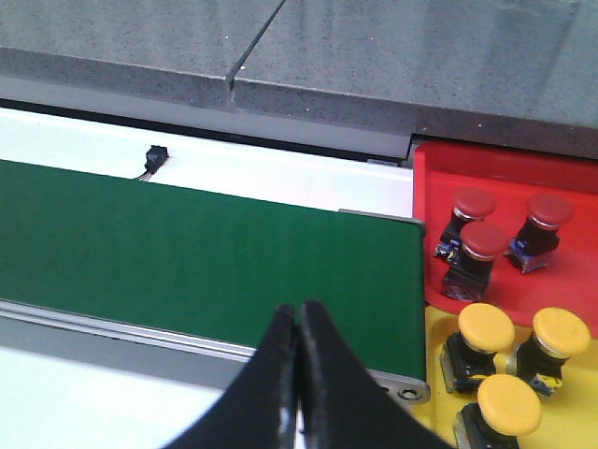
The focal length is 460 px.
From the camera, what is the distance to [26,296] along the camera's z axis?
1.118ft

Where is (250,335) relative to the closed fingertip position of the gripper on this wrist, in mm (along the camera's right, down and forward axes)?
(-35, 53, 207)

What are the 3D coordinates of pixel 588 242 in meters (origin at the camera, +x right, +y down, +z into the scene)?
(0.309, 0.031, 0.491)

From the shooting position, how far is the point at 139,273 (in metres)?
0.359

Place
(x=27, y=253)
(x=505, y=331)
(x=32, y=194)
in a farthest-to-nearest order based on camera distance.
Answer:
(x=32, y=194) > (x=27, y=253) > (x=505, y=331)

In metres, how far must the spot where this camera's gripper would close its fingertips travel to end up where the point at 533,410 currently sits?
0.235

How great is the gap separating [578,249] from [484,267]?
0.161 m

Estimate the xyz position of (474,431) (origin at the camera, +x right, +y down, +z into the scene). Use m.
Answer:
(0.118, 0.144, 0.307)

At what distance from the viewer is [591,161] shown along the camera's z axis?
0.531 meters

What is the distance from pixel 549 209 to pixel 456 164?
16.2 centimetres

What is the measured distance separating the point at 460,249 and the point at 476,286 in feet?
0.119

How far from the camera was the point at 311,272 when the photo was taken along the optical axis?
0.366m

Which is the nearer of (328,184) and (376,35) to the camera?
(328,184)

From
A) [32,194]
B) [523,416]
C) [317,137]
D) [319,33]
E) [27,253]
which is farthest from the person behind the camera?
[319,33]

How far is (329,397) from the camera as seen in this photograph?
0.240 ft

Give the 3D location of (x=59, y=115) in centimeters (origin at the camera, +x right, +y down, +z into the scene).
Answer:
(-33.1, -13.7, 65.0)

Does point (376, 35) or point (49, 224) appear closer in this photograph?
point (49, 224)

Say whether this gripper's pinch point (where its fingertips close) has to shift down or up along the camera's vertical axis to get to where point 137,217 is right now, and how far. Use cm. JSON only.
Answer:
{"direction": "up", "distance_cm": 2.9}

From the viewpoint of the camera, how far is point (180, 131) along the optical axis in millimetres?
625

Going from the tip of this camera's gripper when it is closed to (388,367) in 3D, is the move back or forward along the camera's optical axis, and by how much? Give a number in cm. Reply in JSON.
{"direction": "forward", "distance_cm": 19.2}

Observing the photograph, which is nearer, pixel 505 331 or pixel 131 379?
pixel 505 331

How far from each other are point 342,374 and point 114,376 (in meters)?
0.346

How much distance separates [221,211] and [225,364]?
0.425 ft

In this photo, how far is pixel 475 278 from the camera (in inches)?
15.88

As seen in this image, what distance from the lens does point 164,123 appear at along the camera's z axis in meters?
0.625

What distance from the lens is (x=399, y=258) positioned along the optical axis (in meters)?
0.380

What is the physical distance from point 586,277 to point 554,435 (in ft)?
0.583
